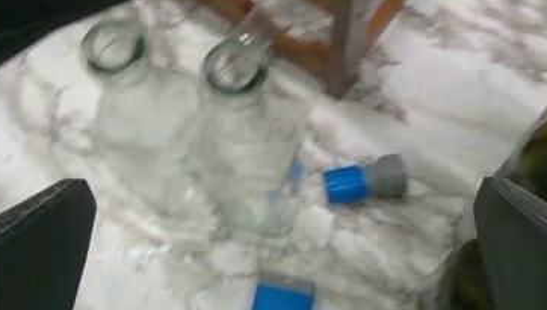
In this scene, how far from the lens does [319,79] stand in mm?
563

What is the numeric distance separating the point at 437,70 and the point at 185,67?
0.221m

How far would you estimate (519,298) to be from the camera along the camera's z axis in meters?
0.121

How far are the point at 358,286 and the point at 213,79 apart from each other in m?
0.275

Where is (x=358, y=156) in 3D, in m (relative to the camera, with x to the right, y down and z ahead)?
(0.072, 0.001, 0.543)

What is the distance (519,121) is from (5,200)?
430mm

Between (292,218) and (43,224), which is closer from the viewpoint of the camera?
(43,224)

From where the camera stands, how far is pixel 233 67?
288 mm

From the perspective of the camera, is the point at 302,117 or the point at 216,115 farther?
the point at 302,117

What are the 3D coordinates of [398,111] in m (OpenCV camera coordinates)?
(0.107, -0.038, 0.555)

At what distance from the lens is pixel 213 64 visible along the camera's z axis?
28.9cm

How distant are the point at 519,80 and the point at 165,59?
31.1 centimetres

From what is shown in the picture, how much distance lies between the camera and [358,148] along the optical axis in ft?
1.789

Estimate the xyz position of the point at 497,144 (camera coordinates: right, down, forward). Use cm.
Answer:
(18.9, -0.9, 54.2)

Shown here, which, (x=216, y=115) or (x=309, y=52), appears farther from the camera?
(x=309, y=52)

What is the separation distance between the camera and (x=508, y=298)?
128 mm

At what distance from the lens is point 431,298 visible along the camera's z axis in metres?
0.349

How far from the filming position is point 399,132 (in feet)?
1.800

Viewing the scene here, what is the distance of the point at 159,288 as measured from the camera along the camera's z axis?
0.515m

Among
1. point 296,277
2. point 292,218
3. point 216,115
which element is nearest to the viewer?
point 216,115

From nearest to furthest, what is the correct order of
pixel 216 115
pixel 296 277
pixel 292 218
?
pixel 216 115
pixel 296 277
pixel 292 218

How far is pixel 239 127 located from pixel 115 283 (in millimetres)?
249

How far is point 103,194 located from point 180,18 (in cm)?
17.1
